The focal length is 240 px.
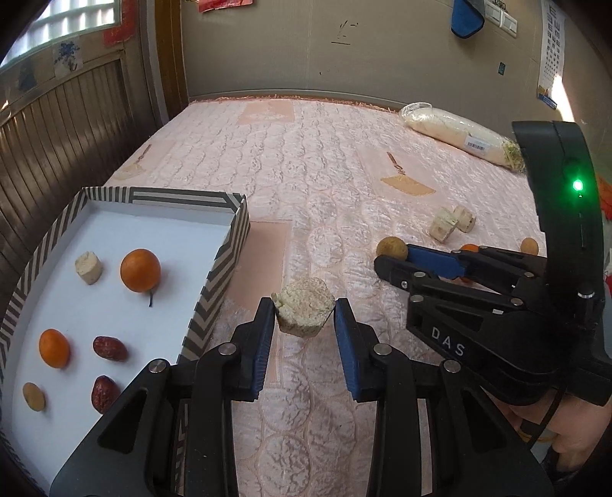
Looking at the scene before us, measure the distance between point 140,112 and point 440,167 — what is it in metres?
0.692

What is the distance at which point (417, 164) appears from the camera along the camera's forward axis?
0.304 meters

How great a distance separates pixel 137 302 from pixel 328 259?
0.511ft

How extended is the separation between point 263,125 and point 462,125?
1.238ft

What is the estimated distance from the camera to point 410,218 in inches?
8.84

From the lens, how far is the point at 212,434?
4.2cm

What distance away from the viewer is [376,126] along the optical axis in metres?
0.385

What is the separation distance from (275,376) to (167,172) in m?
0.271

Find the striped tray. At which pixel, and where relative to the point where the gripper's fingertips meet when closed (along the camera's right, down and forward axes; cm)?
[225,264], offset (-5.0, -2.5, 1.8)

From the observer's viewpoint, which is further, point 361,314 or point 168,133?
point 168,133

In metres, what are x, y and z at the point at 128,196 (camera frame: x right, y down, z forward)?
(-0.175, -0.053, 0.185)

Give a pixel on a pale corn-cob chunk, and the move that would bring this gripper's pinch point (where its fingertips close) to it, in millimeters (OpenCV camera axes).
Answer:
(303, 311), offset (1, -5, -18)

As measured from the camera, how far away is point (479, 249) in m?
0.146

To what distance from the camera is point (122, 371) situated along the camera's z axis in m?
0.111

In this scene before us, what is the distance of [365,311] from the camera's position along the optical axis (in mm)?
158

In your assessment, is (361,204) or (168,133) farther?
(168,133)

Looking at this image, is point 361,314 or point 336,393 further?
point 361,314

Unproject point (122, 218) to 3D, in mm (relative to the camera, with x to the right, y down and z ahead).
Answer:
(-195, -34, 198)

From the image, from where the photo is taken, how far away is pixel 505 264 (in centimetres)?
11.5
